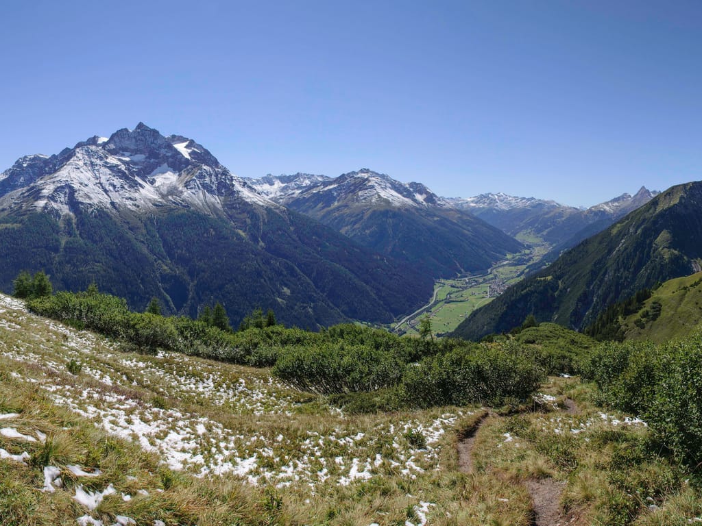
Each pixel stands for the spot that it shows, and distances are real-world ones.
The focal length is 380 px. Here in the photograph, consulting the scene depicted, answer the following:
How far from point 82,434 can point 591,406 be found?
139ft

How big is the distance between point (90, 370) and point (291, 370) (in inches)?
1237

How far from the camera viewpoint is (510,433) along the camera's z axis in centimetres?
2897

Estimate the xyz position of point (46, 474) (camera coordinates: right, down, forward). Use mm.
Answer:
(-8489, 5996, 11363)

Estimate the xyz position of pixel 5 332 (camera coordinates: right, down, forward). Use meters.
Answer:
(-31.43, 6.46, 37.43)

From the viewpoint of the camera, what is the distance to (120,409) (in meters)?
24.6

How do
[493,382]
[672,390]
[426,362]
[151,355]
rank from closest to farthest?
[672,390] → [493,382] → [151,355] → [426,362]

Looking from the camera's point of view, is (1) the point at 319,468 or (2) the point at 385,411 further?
(2) the point at 385,411

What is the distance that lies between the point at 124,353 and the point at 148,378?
1472 centimetres

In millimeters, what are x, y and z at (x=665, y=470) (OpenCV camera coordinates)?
(15766, 10384, 17587)

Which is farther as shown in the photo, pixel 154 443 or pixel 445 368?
pixel 445 368

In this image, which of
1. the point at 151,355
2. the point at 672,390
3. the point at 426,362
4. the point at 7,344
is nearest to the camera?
the point at 672,390

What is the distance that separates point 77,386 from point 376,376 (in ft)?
144

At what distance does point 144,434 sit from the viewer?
73.0 ft

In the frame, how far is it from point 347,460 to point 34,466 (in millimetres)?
16482

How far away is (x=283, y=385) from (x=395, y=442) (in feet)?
108

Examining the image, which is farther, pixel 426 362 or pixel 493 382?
pixel 426 362

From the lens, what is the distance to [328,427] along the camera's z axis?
28.8 metres

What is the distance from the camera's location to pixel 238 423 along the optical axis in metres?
27.1

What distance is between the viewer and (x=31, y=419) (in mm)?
13636

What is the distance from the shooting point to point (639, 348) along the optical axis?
4843cm

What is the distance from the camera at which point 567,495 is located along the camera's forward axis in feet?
56.3

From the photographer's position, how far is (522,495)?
17992 mm
